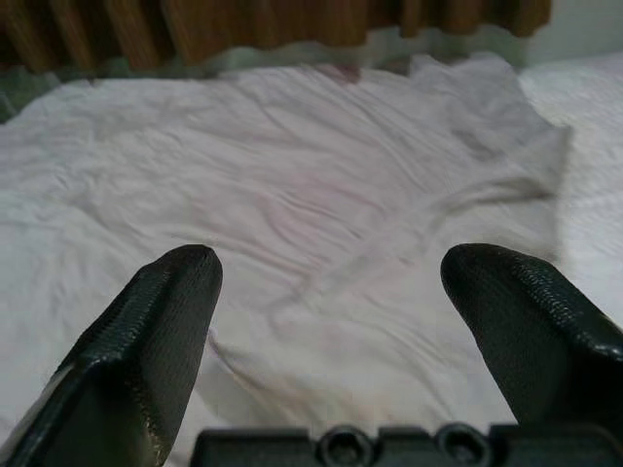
The blanket at (321, 204) sits 608mm from the camera.
From where the picture was taken, point (294, 215) is about 593mm away.
In camera coordinates, point (1, 58) has a depth of 996mm.
